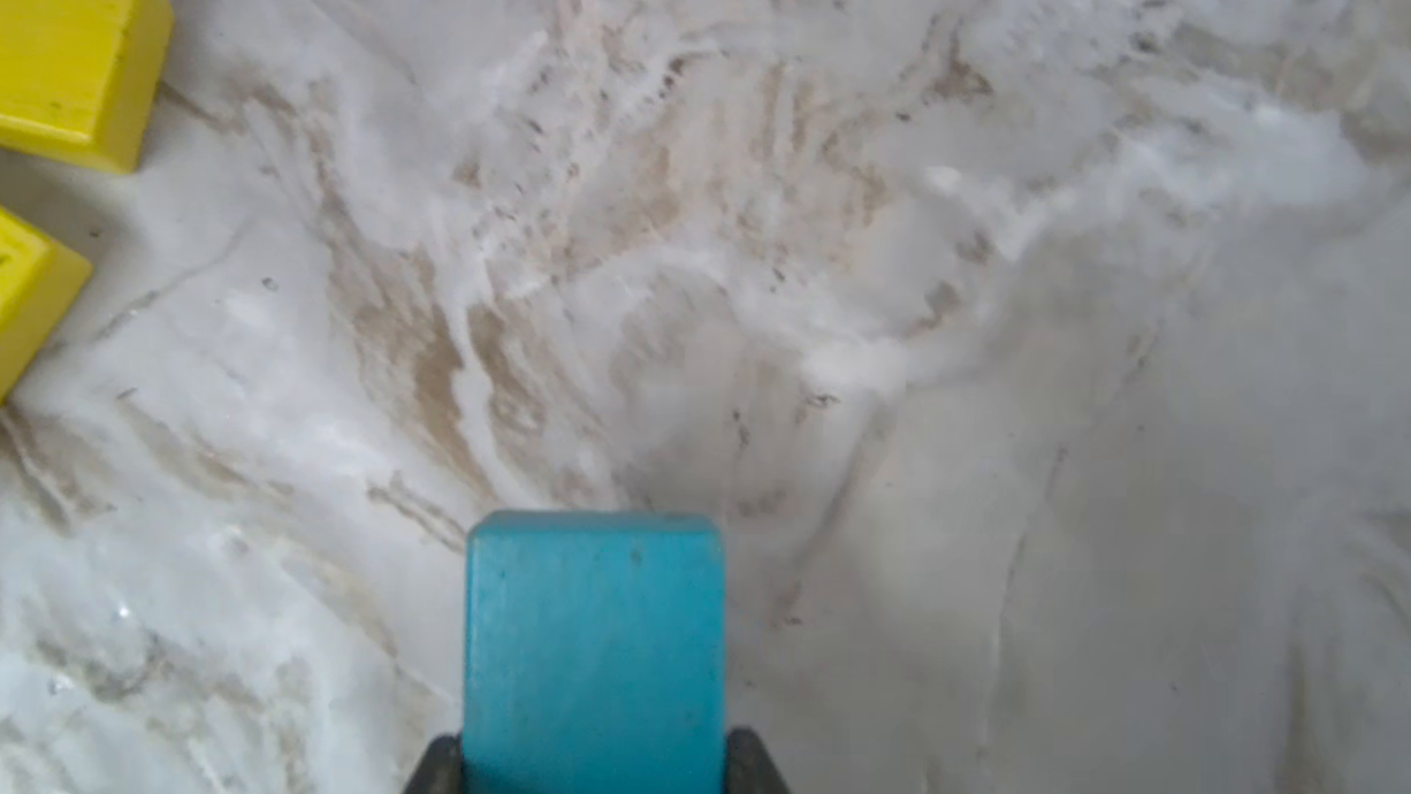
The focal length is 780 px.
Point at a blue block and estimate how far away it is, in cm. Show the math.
Pixel: (592, 740)
Endpoints: (465, 772), (723, 772)
Span in the image = 723 - 465 = 258 px
Real span ≈ 2.8 cm
Distance from the camera = focal length * real span / span in the image = 780 * 2.8 / 258 = 8.5 cm
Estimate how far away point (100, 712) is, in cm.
11.9
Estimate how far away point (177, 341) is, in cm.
12.9
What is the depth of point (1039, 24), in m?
0.166
